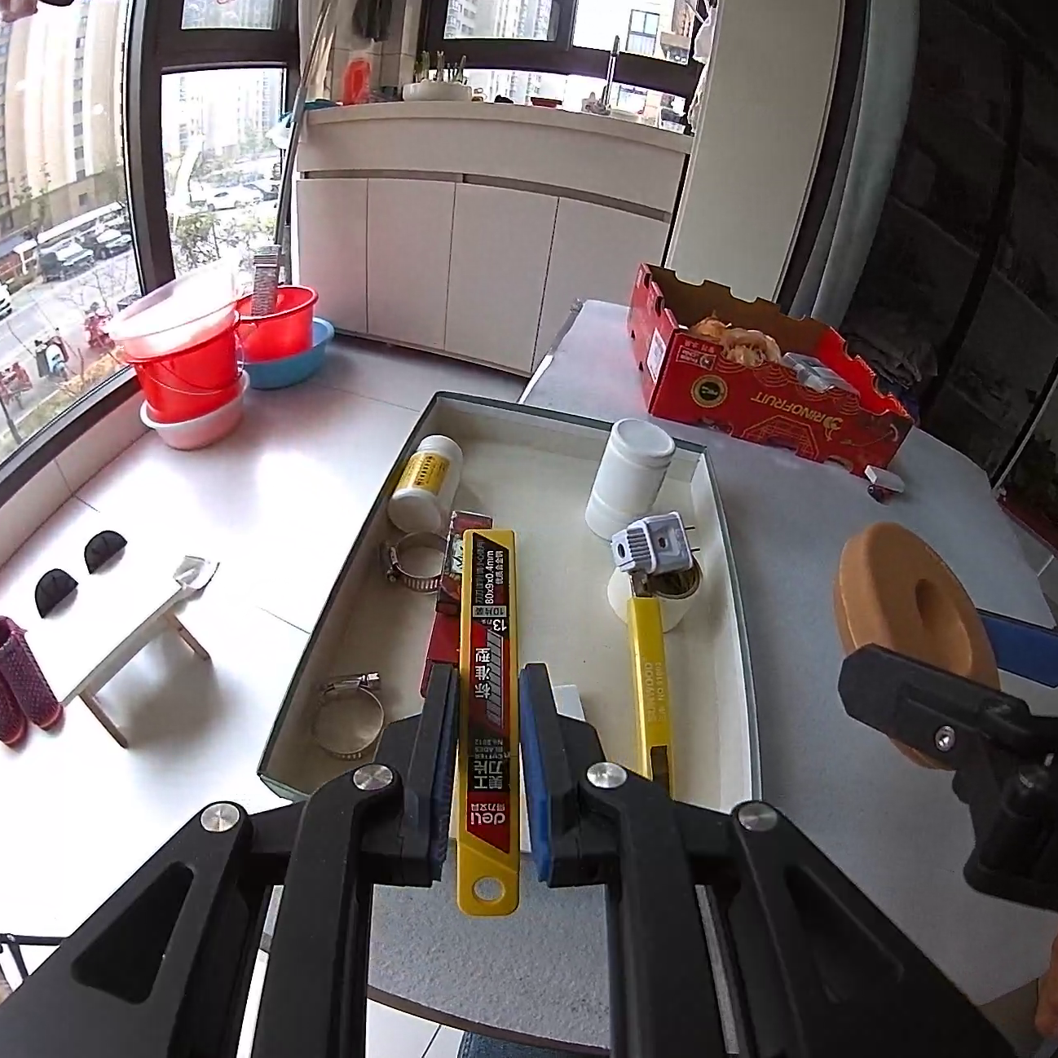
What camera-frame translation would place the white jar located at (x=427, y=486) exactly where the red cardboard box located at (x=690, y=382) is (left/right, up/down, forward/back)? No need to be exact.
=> Right 21 cm, up 11 cm, forward 12 cm
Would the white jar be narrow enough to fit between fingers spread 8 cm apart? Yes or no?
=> Yes
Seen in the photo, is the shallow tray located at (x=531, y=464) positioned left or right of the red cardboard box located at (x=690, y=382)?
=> Left
